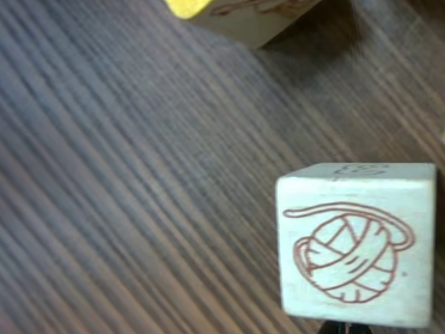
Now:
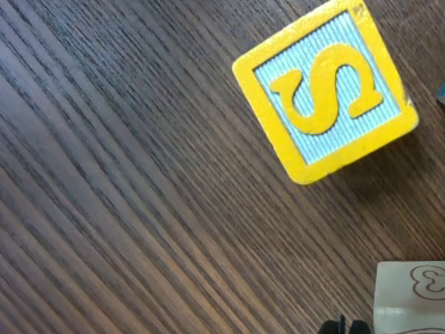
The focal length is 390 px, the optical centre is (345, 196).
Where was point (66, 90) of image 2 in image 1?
[9, 3]
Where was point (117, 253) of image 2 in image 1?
[67, 173]
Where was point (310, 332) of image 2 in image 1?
[257, 249]
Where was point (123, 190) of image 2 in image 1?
[68, 104]
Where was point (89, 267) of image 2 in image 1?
[43, 191]
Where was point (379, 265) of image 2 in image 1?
[320, 157]
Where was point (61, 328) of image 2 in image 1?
[24, 260]
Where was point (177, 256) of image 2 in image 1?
[121, 171]
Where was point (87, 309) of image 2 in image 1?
[45, 237]
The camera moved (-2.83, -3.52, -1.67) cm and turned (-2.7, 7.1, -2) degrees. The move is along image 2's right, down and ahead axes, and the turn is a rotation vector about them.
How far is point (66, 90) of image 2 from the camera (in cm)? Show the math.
In image 1: (9, 3)
Lens distortion: small
Without the rotation = (9, 3) rotated by (2.7, -7.1, 2) degrees = (-89, -62)
Shift in x = -89 − 66 = -155 px
Pixels from centre = -89 − 345 = -434 px
Depth = (focal length × move right − pixels from centre × move ahead) ÷ shift = (390 × (-2.83) − (-434) × (-1.67)) ÷ (-155) = (-1103.7 − 724.78) ÷ (-155) = -1828.48 ÷ (-155) = 11.8 cm
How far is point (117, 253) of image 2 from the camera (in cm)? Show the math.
In image 1: (67, 173)
Lens distortion: small
Without the rotation = (67, 173) rotated by (2.7, -7.1, 2) degrees = (-14, 139)
Shift in x = -14 − 117 = -131 px
Pixels from centre = -14 − 345 = -359 px
Depth = (focal length × move right − pixels from centre × move ahead) ÷ shift = (390 × (-2.83) − (-359) × (-1.67)) ÷ (-131) = (-1103.7 − 599.53) ÷ (-131) = -1703.23 ÷ (-131) = 13.0 cm
